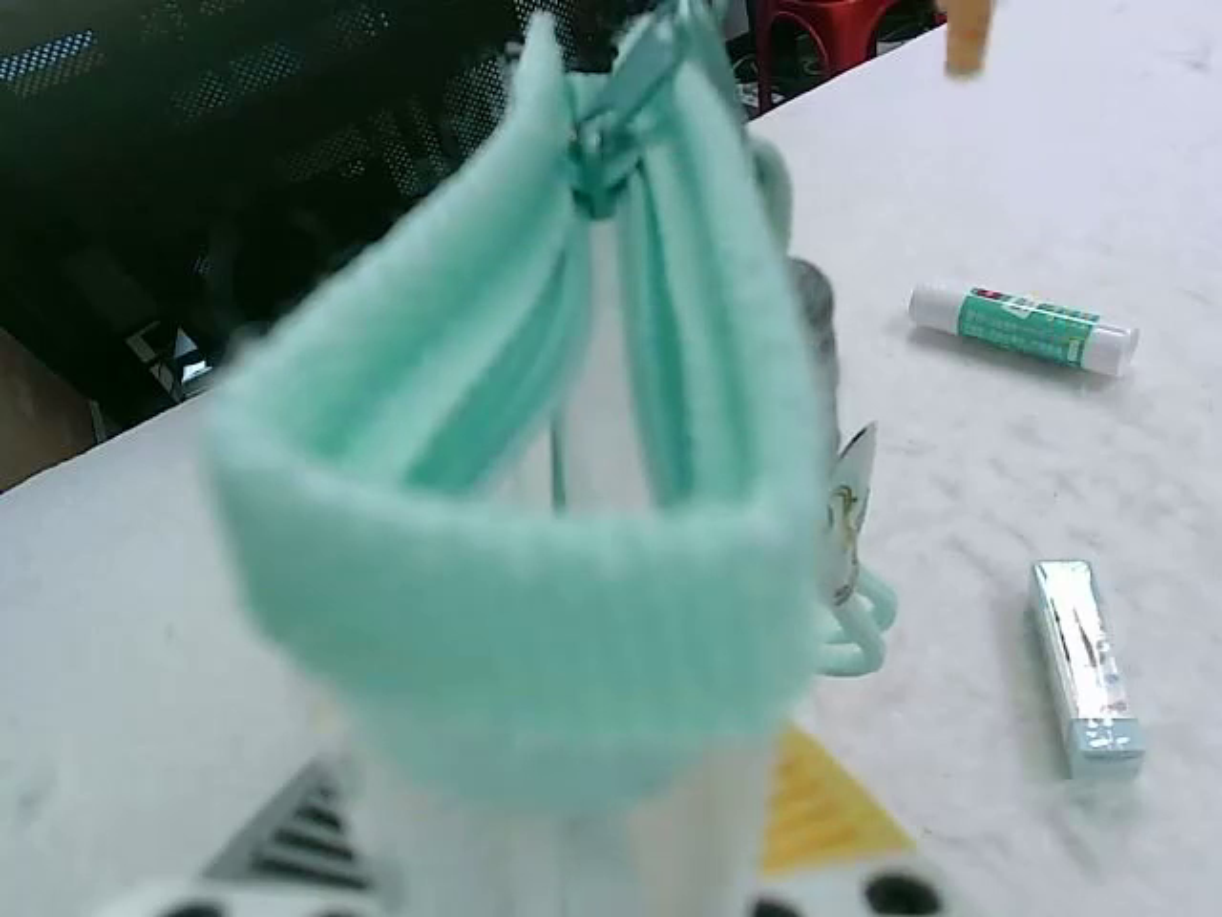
Grasp planning: width of the glue stick near <1022, 325>? Use a full sentence.
Answer: Side to side, the width of the glue stick near <1022, 325> is about 19 mm.
Estimate how far from the lens the glue stick near <1022, 325> is. Use a full sentence.
Answer: The glue stick near <1022, 325> is at a depth of 313 mm.
Longest visible extent of the glue stick near <1022, 325>? Use a full sentence.
Answer: The estimate for the length of the glue stick near <1022, 325> is 82 mm.
